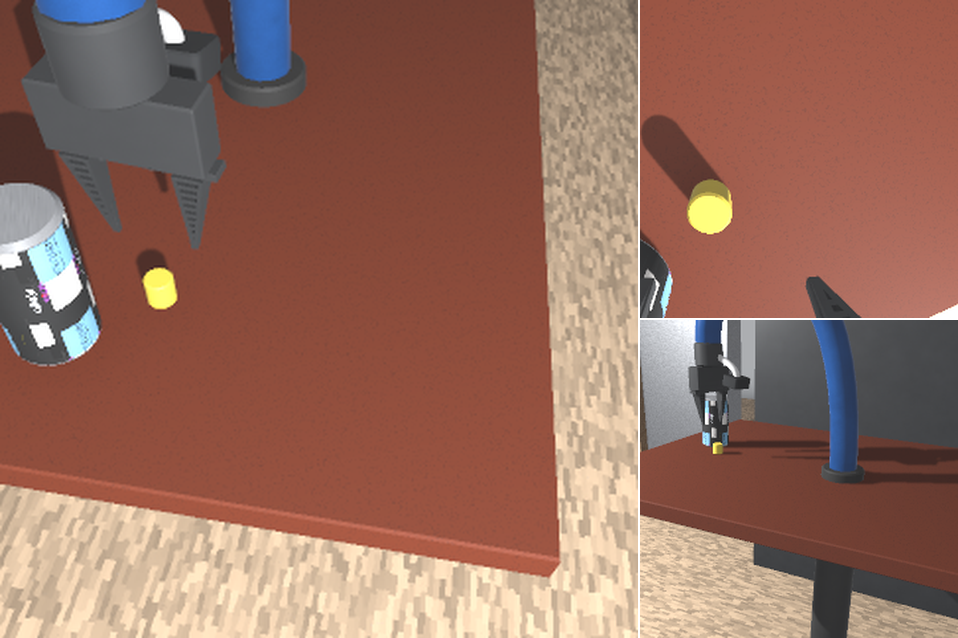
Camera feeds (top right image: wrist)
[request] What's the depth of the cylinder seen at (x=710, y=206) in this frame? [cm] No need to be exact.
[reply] 14cm
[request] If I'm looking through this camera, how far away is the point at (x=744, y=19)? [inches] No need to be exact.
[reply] 6in
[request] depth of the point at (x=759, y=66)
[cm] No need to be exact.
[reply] 15cm
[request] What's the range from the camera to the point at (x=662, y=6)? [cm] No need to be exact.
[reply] 13cm
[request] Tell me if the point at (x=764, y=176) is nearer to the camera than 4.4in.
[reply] No
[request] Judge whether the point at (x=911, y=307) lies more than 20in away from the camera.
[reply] No
